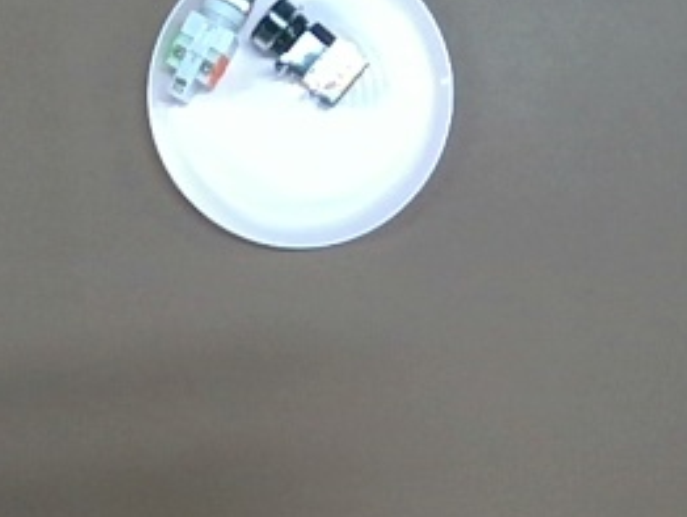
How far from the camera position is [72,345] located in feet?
2.082

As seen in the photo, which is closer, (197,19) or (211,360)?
(197,19)

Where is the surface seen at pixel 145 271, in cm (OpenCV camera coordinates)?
(-12.5, 0.8, 63.2)

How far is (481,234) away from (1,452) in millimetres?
334

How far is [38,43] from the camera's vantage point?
2.029ft

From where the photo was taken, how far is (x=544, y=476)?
65.0 cm

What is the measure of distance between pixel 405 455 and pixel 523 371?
0.298 feet

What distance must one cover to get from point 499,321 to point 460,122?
126 millimetres

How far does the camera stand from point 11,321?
632mm

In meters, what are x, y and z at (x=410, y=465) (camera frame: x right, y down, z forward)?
(0.041, 0.131, 0.647)

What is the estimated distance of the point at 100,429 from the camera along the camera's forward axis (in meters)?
0.640

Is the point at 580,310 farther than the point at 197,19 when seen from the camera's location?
Yes

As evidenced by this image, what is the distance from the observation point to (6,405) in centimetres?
63.7

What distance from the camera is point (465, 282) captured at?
0.639 metres

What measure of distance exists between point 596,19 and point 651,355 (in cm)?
21.1

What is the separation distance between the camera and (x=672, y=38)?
63.0cm

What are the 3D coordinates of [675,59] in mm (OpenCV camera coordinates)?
(203, -122, 631)

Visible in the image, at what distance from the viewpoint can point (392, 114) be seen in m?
0.623

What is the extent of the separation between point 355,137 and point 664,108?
0.627 ft
